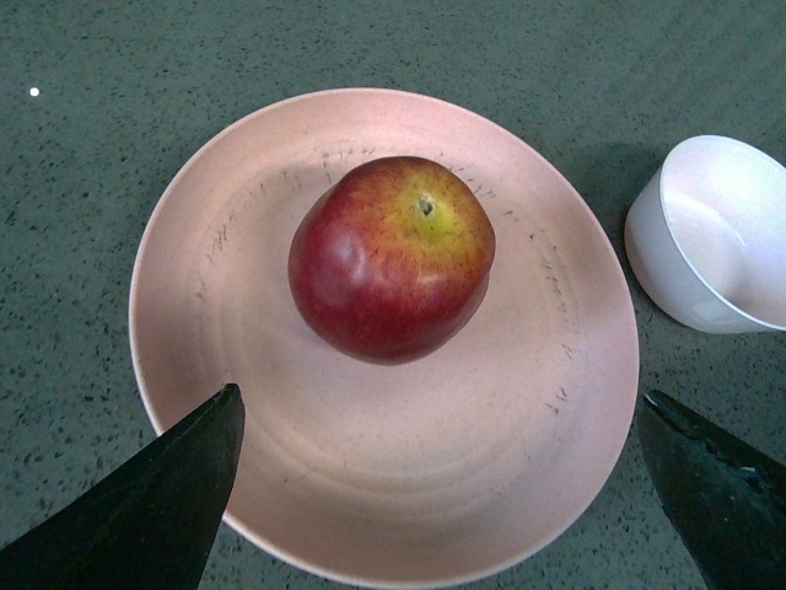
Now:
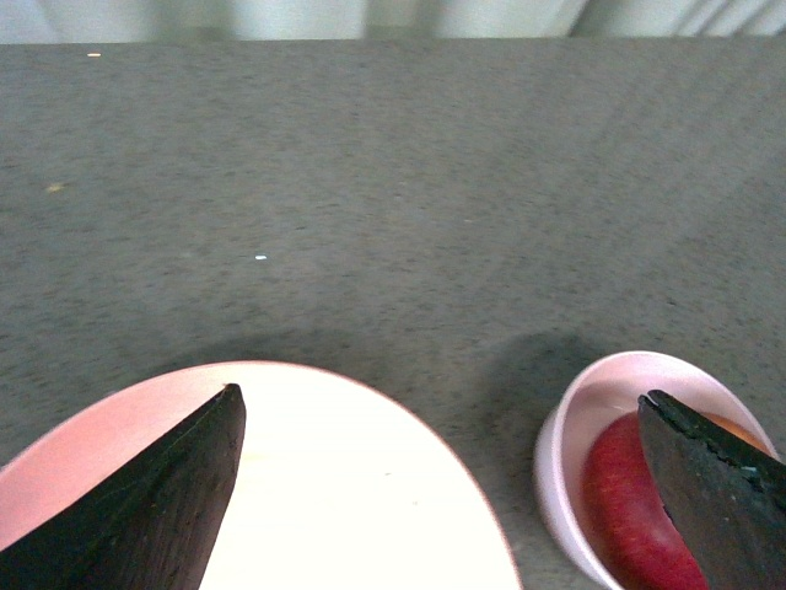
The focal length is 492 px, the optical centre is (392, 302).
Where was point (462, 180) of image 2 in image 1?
[560, 17]
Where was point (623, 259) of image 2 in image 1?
[697, 104]
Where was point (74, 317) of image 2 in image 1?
[244, 59]
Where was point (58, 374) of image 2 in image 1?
[236, 97]
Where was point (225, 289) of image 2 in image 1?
[366, 62]
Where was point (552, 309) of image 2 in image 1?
[636, 128]
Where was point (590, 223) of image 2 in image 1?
[670, 71]
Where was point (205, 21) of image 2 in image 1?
out of view
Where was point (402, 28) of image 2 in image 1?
out of view
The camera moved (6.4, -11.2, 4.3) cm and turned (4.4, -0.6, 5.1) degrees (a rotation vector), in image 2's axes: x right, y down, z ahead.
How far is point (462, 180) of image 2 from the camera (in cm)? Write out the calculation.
In image 1: (560, 17)
Lens distortion: small
Corrected for the turn = (560, 17) rotated by (-4.4, 0.6, -5.1) degrees = (535, 51)
Disparity in y = 51 - 180 = -129 px
Pixels from centre = 51 - 302 = -251 px
Depth = (focal length × move down - pixels from centre × move ahead) / disparity = (492 × (-11.2) - (-251) × 4.3) / (-129) = (-5510.4 - (-1079.3)) / (-129) = -4431.1 / (-129) = 34.3 cm
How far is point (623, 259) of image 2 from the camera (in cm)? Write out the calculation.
In image 1: (697, 104)
Lens distortion: small
Corrected for the turn = (697, 104) rotated by (-4.4, 0.6, -5.1) degrees = (678, 120)
Disparity in y = 120 - 259 = -139 px
Pixels from centre = 120 - 302 = -182 px
Depth = (focal length × move down - pixels from centre × move ahead) / disparity = (492 × (-11.2) - (-182) × 4.3) / (-139) = (-5510.4 - (-782.6)) / (-139) = -4727.8 / (-139) = 34.0 cm
